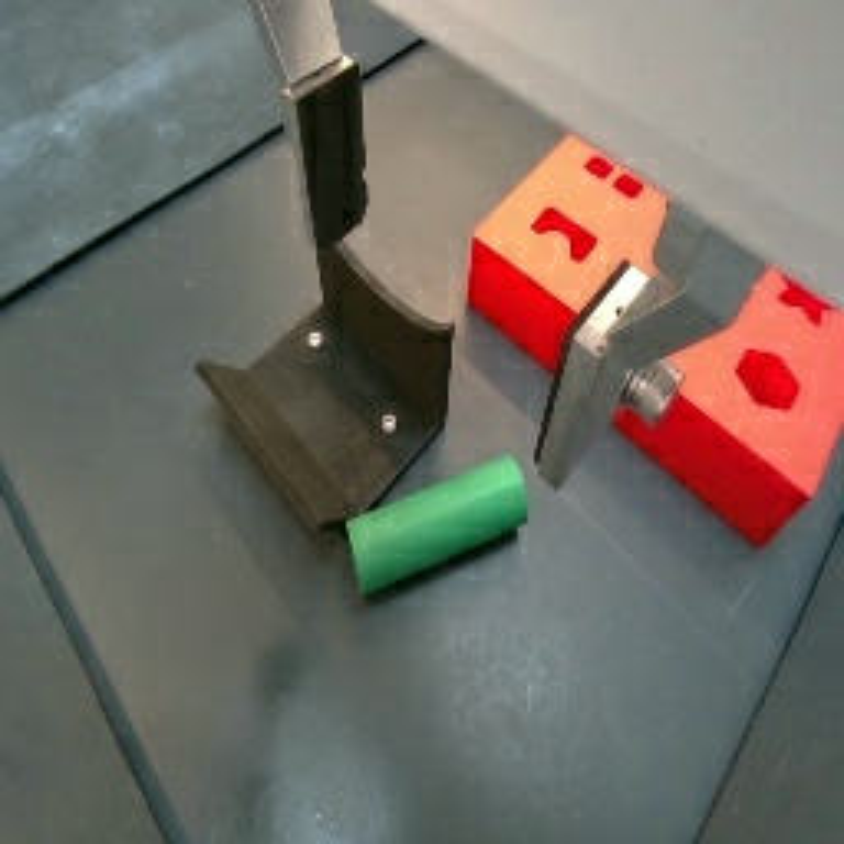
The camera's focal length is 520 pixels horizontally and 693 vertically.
Operator: How long does the green cylinder at pixel (440, 525) measure from end to end?
Robot: Approx. 4.0in.
Operator: What's the distance to the board at pixel (542, 275) from the camera position?
Robot: Approx. 13.2in.
Operator: How far is the board at pixel (542, 275) located from the fixture at pixel (341, 384)?
Robot: Approx. 5.7in.
Operator: As seen in the photo, which lies farther from the camera: the fixture at pixel (341, 384) or the green cylinder at pixel (440, 525)?
Robot: The fixture.
